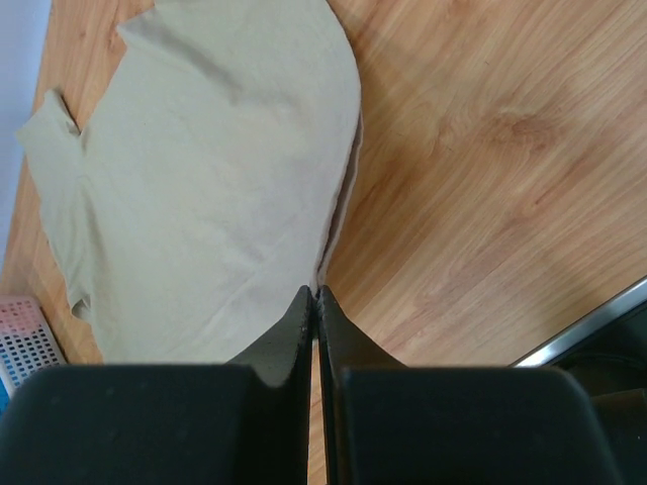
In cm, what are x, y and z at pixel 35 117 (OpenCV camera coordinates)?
(-45.6, -19.8, 62.3)

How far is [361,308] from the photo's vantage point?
34.7cm

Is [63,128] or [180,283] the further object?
[63,128]

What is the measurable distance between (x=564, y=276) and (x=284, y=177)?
237 mm

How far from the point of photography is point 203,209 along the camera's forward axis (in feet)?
1.430

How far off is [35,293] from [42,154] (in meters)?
0.294

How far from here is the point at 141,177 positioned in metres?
0.493

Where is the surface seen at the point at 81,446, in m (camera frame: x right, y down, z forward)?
(-0.019, 0.016, 0.031)

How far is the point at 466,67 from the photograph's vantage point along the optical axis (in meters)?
0.264

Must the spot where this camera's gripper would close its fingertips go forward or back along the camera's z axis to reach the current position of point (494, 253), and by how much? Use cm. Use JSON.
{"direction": "forward", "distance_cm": 12.7}

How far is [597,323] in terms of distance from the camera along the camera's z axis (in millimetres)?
245

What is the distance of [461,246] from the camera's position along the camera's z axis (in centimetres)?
28.8

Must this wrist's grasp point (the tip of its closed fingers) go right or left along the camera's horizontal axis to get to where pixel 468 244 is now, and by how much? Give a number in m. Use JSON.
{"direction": "right", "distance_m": 0.110}

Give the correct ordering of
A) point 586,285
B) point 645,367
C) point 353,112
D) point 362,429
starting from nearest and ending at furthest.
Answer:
point 362,429 < point 645,367 < point 586,285 < point 353,112

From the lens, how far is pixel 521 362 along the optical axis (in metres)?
0.279

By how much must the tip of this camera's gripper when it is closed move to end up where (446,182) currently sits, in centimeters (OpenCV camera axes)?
(9.4, -6.3, 13.7)

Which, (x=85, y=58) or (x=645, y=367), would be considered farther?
(x=85, y=58)

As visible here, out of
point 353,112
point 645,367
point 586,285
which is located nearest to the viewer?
point 645,367

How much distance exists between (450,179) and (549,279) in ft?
0.311

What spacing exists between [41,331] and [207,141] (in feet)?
1.873

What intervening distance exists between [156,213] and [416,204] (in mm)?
335

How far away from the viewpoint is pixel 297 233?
369 millimetres

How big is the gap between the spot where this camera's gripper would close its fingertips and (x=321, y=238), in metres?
0.206

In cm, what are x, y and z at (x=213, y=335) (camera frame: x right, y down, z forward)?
(-12.6, 11.4, 46.9)

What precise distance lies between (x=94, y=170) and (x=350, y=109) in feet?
1.379

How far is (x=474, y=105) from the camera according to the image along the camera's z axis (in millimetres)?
265

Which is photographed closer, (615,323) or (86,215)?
(615,323)
